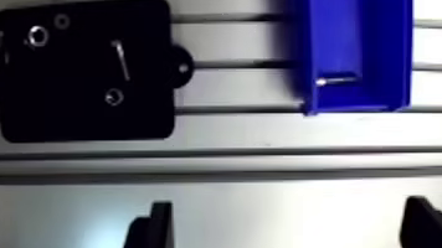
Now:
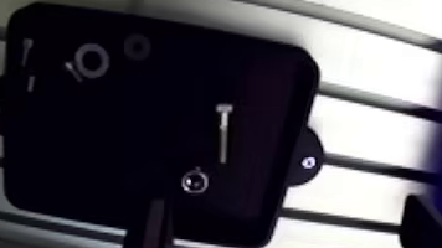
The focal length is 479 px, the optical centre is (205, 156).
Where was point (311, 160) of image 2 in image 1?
[184, 66]
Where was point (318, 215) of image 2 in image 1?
[207, 108]
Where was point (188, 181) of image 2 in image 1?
[109, 97]
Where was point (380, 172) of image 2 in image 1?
[243, 68]
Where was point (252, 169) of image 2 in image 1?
[149, 82]
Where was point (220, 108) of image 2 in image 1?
[114, 43]
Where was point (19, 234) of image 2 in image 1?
[17, 169]
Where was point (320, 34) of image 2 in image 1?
out of view
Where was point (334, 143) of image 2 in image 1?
[200, 53]
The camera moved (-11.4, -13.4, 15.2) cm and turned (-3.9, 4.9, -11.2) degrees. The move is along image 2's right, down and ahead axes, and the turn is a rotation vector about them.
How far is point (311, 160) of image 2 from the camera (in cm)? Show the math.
In image 1: (184, 66)
Lens distortion: small
With the camera's turn undone = (184, 66) rotated by (3.9, -4.9, 11.2) degrees = (164, 25)
Parallax in x = 164 - 311 = -147 px
Pixels from centre = 164 - 205 = -41 px
Depth = (focal length * move right - pixels from centre * move ahead) / parallax = (479 * (-11.4) - (-41) * 15.2) / (-147) = (-5460.6 - (-623.2)) / (-147) = -4837.4 / (-147) = 32.9 cm
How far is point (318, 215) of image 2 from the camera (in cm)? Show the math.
In image 1: (207, 108)
Lens distortion: small
With the camera's turn undone = (207, 108) rotated by (3.9, -4.9, 11.2) degrees = (179, 72)
Parallax in y = 72 - 215 = -143 px
Pixels from centre = 72 - 156 = -84 px
Depth = (focal length * move down - pixels from centre * move ahead) / parallax = (479 * (-13.4) - (-84) * 15.2) / (-143) = (-6418.6 - (-1276.8)) / (-143) = -5141.8 / (-143) = 36.0 cm
